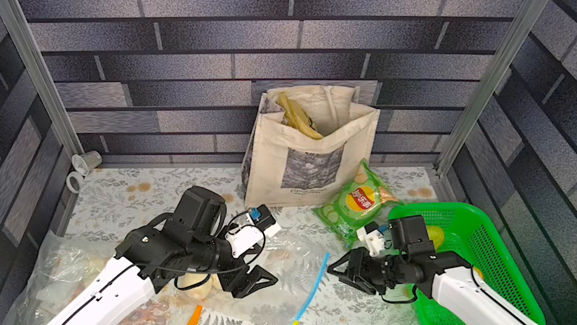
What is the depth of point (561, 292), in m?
0.81
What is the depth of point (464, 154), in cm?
116.3
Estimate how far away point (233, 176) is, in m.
1.21
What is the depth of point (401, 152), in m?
1.26
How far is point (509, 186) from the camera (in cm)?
96.0
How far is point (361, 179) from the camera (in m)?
1.02
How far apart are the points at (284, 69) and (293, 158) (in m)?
0.25
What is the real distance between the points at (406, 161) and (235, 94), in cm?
62.8
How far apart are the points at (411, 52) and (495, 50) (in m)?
0.21
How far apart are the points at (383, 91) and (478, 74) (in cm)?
24.8
